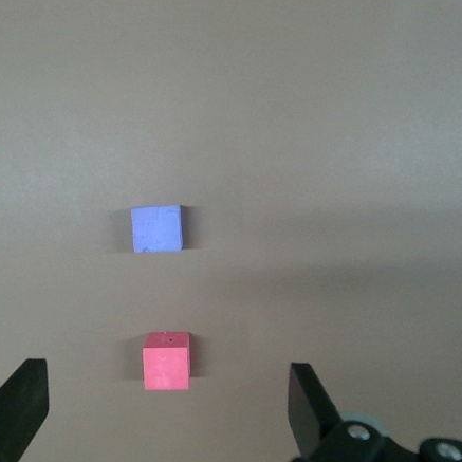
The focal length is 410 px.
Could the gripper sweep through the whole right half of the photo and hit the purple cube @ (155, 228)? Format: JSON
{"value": "no"}
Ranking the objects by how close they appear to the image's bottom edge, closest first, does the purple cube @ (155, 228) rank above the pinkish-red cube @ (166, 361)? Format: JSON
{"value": "no"}
